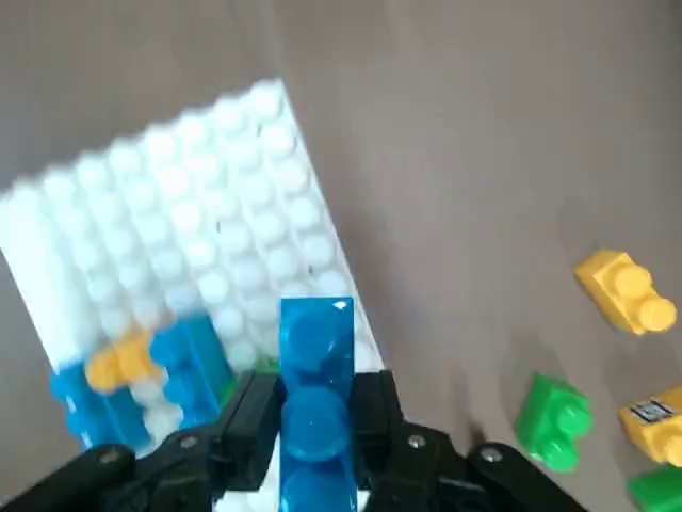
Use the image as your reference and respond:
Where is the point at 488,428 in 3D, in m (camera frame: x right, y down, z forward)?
(0.135, 0.157, 0.384)

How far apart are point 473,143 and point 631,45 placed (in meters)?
0.150

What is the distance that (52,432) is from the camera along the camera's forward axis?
0.403m

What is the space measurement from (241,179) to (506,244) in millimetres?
237

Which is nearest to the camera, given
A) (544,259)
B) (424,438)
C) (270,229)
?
(424,438)

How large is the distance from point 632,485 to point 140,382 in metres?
0.456

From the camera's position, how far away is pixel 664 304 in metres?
0.309

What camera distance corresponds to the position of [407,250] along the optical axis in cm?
37.0

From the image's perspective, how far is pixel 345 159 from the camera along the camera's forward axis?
0.365 m

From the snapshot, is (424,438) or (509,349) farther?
(509,349)

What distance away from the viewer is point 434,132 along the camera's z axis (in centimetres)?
35.8

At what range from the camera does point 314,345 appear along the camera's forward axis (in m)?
0.134

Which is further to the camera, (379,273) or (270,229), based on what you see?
(379,273)

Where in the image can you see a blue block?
[318, 347]

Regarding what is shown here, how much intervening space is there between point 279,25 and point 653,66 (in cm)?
31.8

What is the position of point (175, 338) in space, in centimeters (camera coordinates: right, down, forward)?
(-12.7, 5.9, 30.8)

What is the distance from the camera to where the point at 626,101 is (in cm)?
34.6

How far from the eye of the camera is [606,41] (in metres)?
0.342
